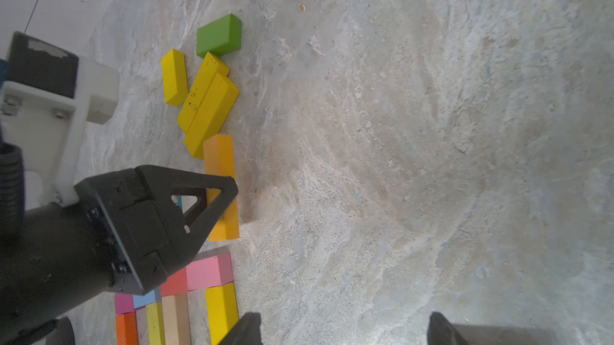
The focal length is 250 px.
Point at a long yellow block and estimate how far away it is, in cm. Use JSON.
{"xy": [221, 94], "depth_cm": 26.7}
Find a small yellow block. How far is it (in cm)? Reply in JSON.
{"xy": [174, 60], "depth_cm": 32.0}
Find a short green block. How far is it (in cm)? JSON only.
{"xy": [219, 35], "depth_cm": 27.2}
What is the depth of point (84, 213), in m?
0.155
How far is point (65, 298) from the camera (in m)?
0.143
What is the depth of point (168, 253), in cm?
16.9
